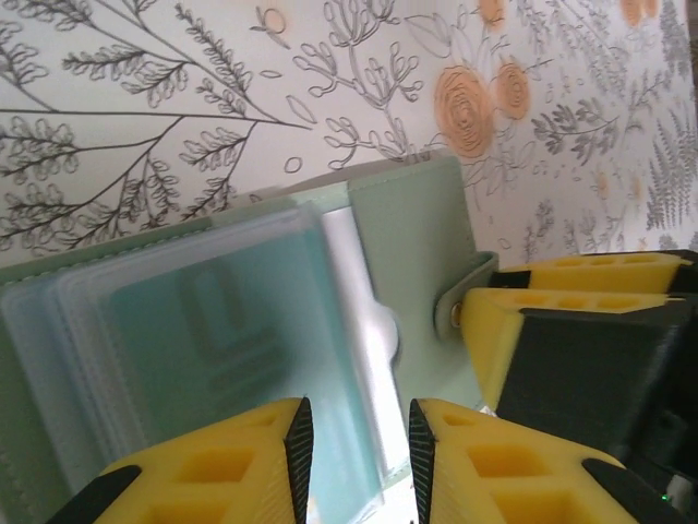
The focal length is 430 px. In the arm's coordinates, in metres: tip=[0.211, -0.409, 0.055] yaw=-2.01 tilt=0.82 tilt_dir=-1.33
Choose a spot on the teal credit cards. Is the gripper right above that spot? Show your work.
Teal credit cards: at (217, 329)
Where the gripper would land: (285, 388)
Error right in the image ≈ -0.020 m
Error up in the image ≈ 0.018 m
Image right, in the arm's axes = (cos(yaw), sin(yaw)) = (cos(-2.01), sin(-2.01)) = (-0.425, -0.905)
Image up, in the arm's axes = (-sin(yaw), cos(yaw)) = (0.905, -0.425)
Move = error right · image right + error up · image up = -0.020 · (-0.425, -0.905) + 0.018 · (0.905, -0.425) = (0.025, 0.010) m
Target = tip + move = (0.211, -0.409) + (0.025, 0.010) = (0.236, -0.399) m
Length of the move = √(0.025² + 0.010²) = 0.027 m
Lined up (within 0.02 m)? 0.027 ≥ 0.02, so no
